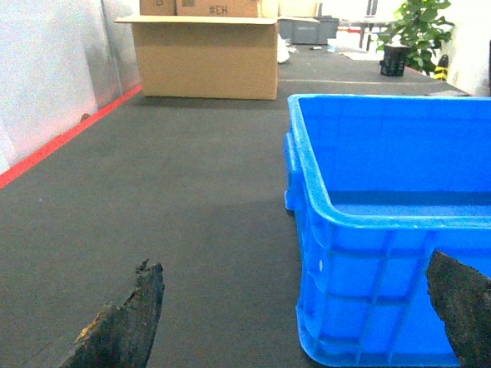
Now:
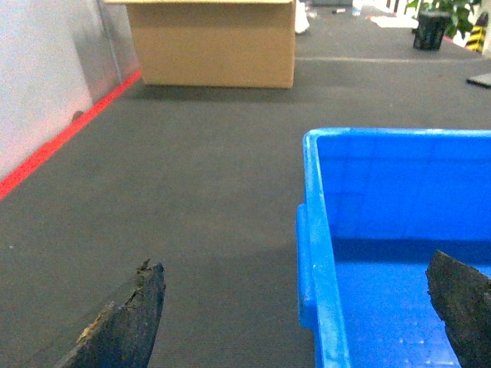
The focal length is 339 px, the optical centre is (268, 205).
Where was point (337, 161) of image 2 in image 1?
[314, 118]
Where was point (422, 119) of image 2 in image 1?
hidden
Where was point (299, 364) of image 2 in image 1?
[288, 264]
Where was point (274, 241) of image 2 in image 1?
[264, 194]
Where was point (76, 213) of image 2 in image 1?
[94, 180]
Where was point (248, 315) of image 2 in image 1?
[246, 237]
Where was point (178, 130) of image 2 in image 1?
[177, 127]
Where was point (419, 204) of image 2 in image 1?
[379, 157]
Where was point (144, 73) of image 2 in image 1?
[144, 85]
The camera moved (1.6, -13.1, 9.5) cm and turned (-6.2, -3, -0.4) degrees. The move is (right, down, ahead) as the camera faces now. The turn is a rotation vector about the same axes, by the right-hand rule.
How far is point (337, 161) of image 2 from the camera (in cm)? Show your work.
Same point in image 1: (314, 118)
Lens distortion: small
Corrected for the turn = (314, 118) rotated by (6.2, 3, 0.4) degrees = (335, 77)
Parallax in y = 77 - 161 = -84 px
Pixels from centre = 77 - 205 = -128 px
Depth = (focal length * move down - pixels from centre * move ahead) / parallax = (339 * (-13.1) - (-128) * 9.5) / (-84) = (-4440.9 - (-1216)) / (-84) = -3224.9 / (-84) = 38.4 cm
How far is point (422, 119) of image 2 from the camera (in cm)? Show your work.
Same point in image 1: hidden, so can't triangulate
Depth: about 83.0 cm
